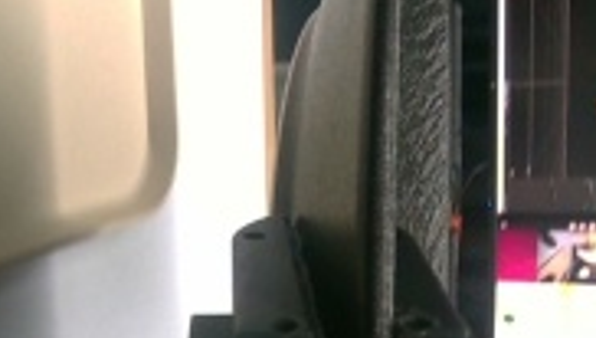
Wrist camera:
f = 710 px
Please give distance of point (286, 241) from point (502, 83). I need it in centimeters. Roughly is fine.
164 cm

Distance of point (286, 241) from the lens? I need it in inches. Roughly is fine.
4 in

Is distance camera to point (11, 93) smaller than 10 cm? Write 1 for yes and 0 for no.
0

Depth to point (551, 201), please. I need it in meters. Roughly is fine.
1.66 m

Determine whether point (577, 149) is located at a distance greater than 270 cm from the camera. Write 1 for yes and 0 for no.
0

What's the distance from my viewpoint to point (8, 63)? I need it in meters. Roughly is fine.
0.22 m

